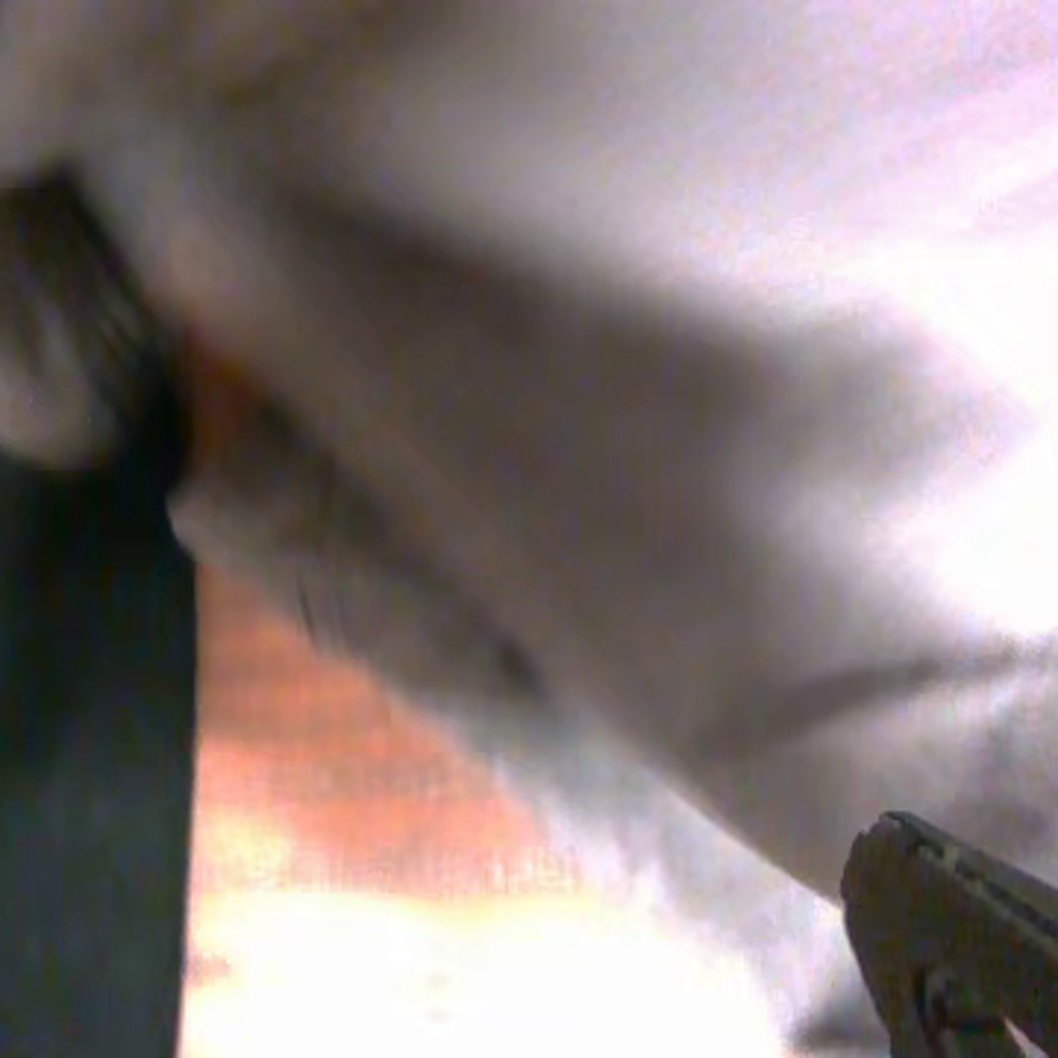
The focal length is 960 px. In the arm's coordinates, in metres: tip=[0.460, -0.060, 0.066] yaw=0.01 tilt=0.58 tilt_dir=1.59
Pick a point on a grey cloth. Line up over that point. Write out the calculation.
Grey cloth: at (774, 312)
Where the gripper would land: (394, 773)
Offset right in the image ≈ 0.067 m
Offset up in the image ≈ 0.082 m
Image right, in the arm's axes = (cos(yaw), sin(yaw)) = (cos(0.01), sin(0.01)) = (1.000, 0.010)
Image up, in the arm's axes = (-sin(yaw), cos(yaw)) = (-0.010, 1.000)
Move = offset right * image right + offset up * image up = 0.067 * (1.000, 0.010) + 0.082 * (-0.010, 1.000) = (0.066, 0.083) m
New position = tip + move = (0.460, -0.060) + (0.066, 0.083) = (0.526, 0.023) m
Distance to move = sqrt(0.066^2 + 0.083^2) = 0.106 m
Lined up before moving (within 0.02 m)? 0.106 >= 0.02, so no
